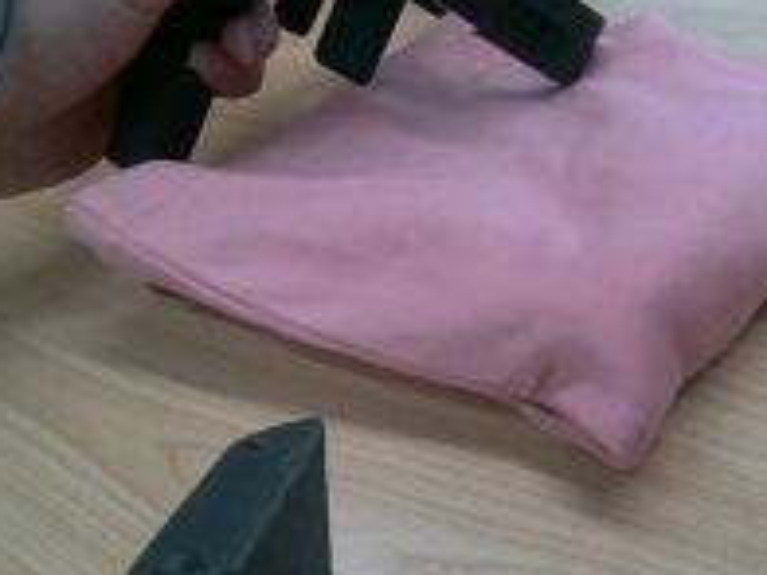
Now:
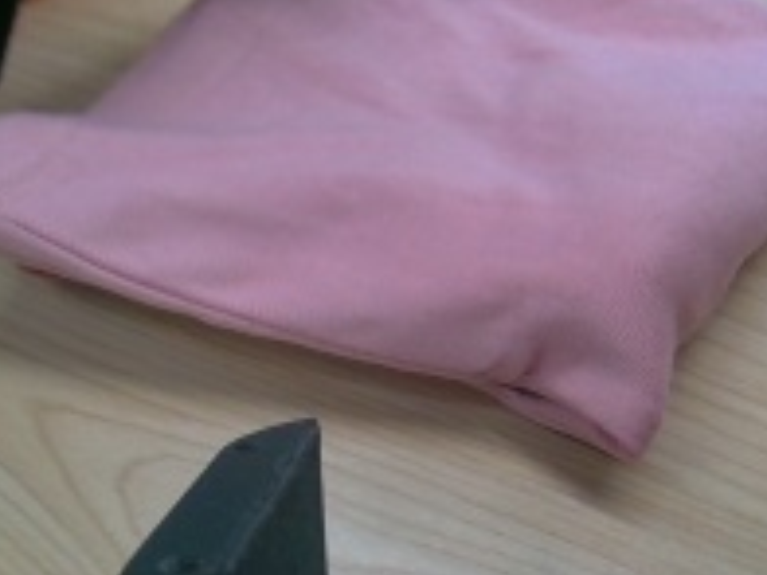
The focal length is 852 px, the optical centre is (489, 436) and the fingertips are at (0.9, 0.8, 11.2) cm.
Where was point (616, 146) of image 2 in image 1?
[645, 192]
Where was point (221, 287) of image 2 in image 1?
[295, 306]
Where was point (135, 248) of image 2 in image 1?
[231, 271]
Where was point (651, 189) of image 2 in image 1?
[664, 228]
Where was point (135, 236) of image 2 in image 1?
[233, 261]
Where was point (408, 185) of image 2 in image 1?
[458, 226]
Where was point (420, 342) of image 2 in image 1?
[449, 357]
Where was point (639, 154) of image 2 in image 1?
[663, 199]
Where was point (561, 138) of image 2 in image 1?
[601, 187]
